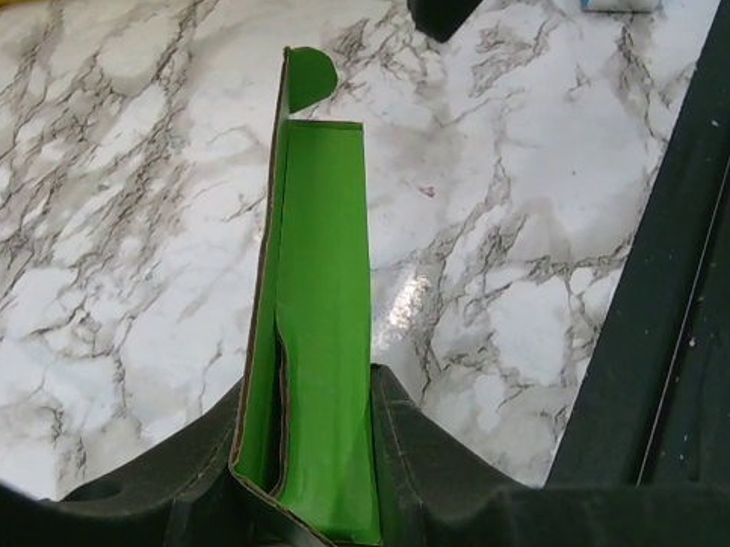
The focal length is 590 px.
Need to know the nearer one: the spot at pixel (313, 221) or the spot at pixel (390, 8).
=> the spot at pixel (313, 221)
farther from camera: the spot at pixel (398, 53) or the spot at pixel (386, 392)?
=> the spot at pixel (398, 53)
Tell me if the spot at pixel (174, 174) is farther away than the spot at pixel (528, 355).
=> yes
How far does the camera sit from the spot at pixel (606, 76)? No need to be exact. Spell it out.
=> thirty-eight centimetres
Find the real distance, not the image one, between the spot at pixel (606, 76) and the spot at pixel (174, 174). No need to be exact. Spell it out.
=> twenty-seven centimetres
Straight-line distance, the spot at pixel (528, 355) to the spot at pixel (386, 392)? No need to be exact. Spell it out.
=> seventeen centimetres
